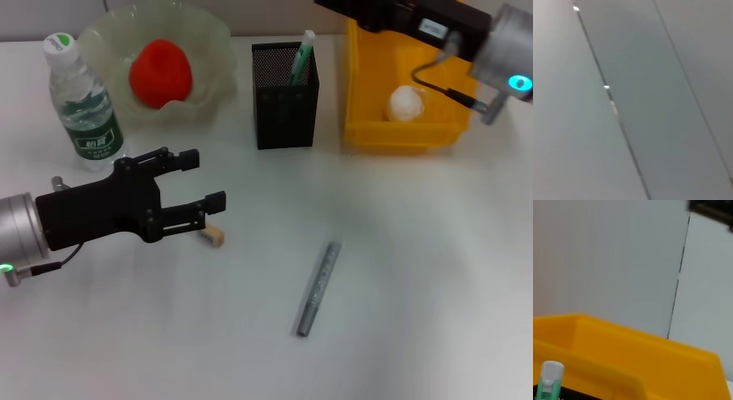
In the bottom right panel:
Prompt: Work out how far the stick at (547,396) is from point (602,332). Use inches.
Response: about 8.2 in

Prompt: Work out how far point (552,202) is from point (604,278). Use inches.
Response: about 5.9 in

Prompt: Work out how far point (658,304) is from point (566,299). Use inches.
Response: about 10.1 in

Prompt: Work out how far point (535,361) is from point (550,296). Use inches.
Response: about 6.2 in

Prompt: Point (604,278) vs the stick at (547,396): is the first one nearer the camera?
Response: nope

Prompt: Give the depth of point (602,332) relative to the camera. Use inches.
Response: about 22.0 in

